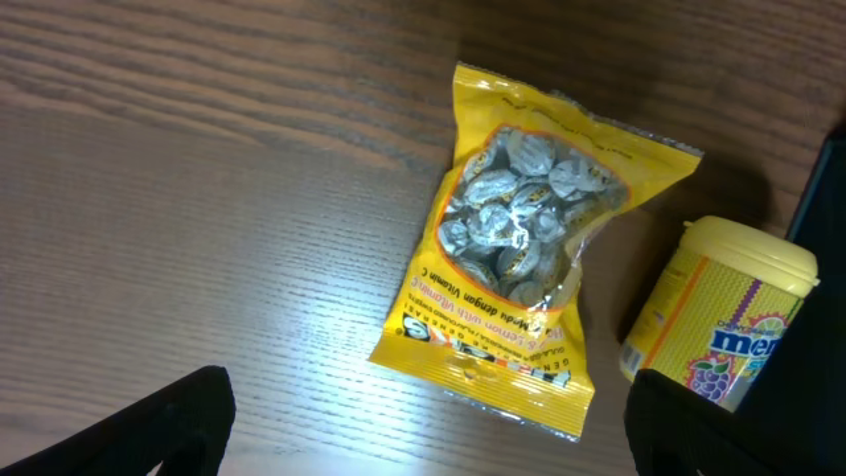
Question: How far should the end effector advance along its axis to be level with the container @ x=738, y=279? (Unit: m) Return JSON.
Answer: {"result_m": 0.092}

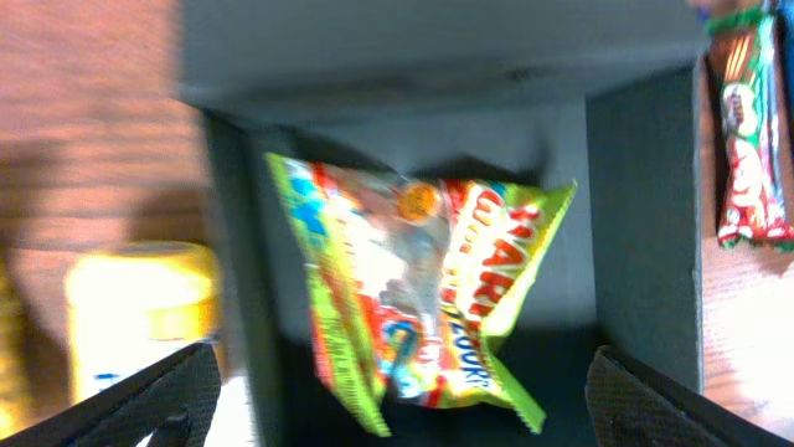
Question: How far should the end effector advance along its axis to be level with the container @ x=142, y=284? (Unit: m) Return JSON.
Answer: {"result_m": 0.065}

